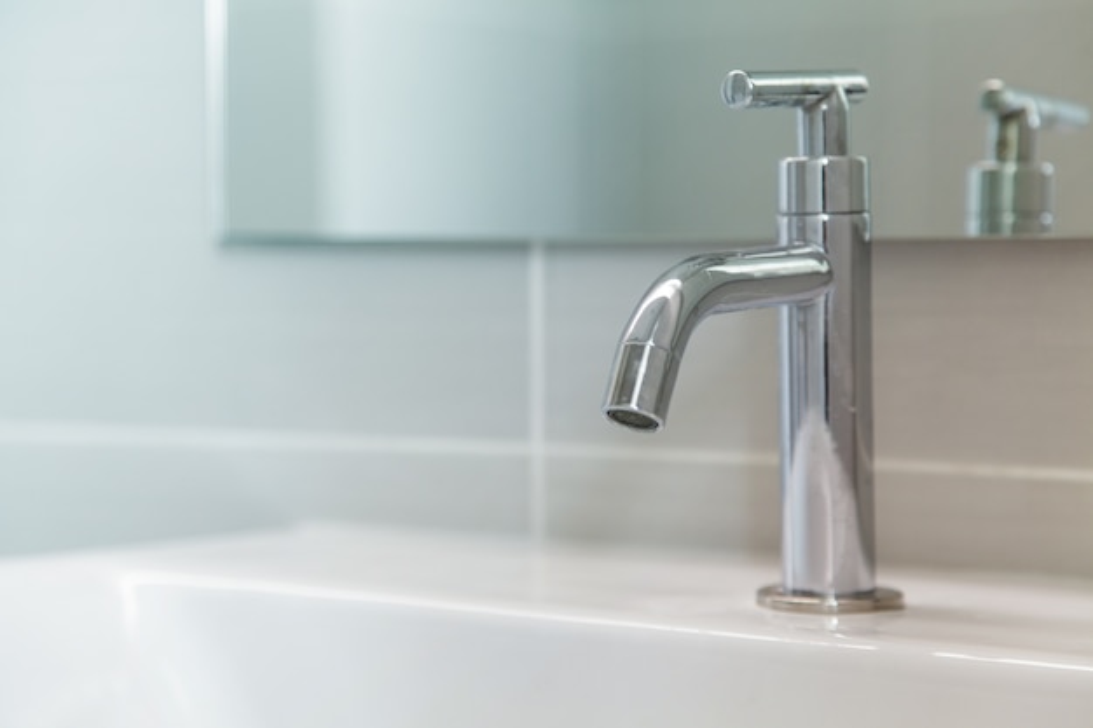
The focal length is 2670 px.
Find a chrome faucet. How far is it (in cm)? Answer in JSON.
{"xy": [809, 344], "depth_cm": 92.8}
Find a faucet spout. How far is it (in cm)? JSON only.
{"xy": [690, 308], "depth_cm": 86.8}
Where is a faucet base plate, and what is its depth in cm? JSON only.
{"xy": [830, 601], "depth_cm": 92.7}
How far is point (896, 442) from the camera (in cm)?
100.4
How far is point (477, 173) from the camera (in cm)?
108.0
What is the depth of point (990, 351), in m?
0.99
